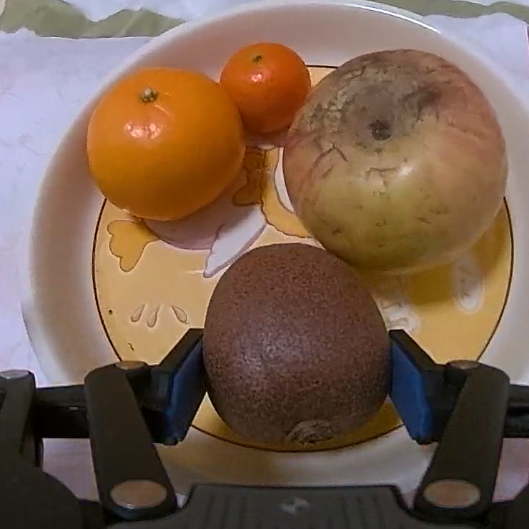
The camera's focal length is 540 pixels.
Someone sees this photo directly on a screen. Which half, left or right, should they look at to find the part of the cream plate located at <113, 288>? Left
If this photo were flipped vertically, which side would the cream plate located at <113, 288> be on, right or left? Left
